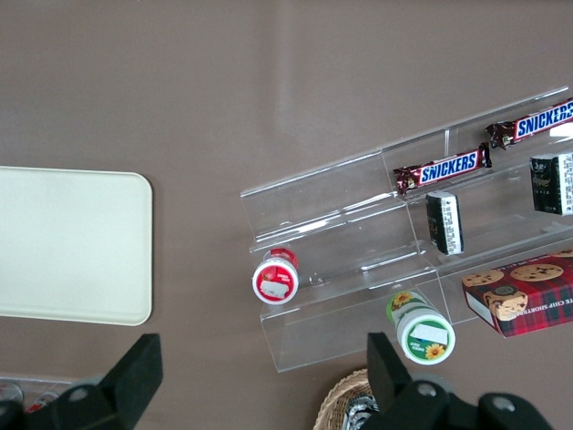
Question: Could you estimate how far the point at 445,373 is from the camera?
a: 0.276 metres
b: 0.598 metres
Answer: b

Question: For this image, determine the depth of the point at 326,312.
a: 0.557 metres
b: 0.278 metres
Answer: a

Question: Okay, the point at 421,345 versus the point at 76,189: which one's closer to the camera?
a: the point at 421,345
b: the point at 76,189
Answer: a

